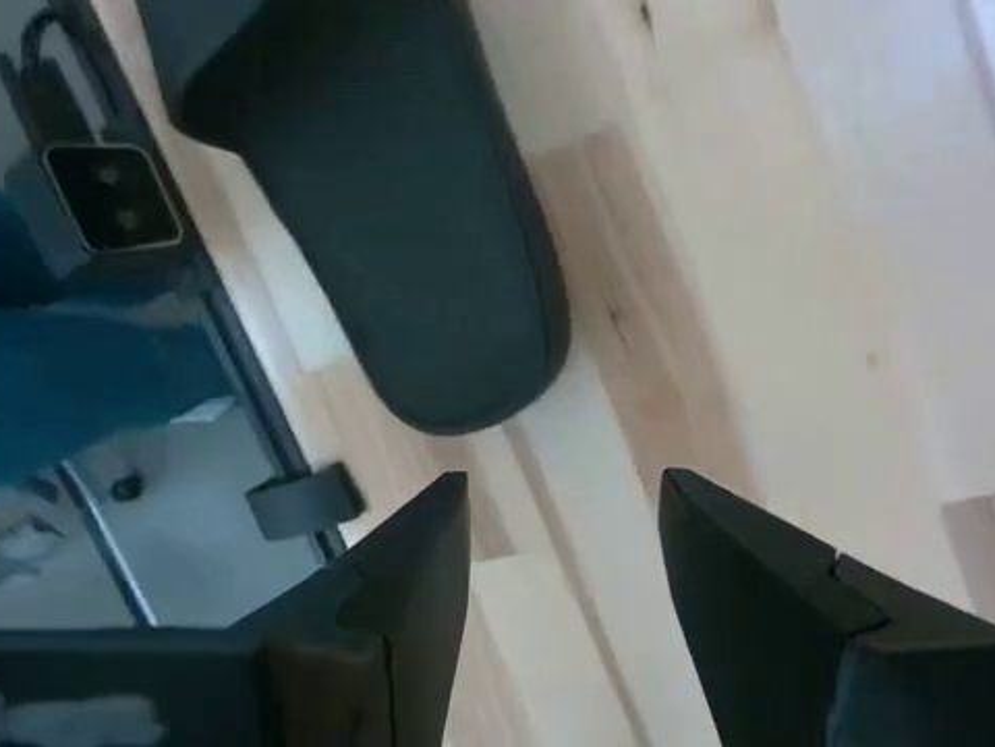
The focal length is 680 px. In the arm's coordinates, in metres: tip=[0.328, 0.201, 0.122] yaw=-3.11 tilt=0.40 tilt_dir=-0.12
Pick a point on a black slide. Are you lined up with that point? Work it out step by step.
Black slide: pixel (332, 86)
Spot straight below the gripper: (690, 323)
Gap right in the image ≈ -0.107 m
Gap up in the image ≈ 0.074 m
Image right, in the arm's axes = (cos(yaw), sin(yaw)) = (cos(-3.11), sin(-3.11)) = (-1.000, -0.032)
Image up, in the arm's axes = (-sin(yaw), cos(yaw)) = (0.032, -1.000)
Move = gap right × image right + gap up × image up = -0.107 × (-1.000, -0.032) + 0.074 × (0.032, -1.000) = (0.109, -0.071) m
New position = tip + move = (0.328, 0.201) + (0.109, -0.071) = (0.437, 0.130) m
Length of the move = √(0.109² + (-0.071)²) = 0.130 m
Lined up (within 0.02 m)? 0.130 ≥ 0.02, so no
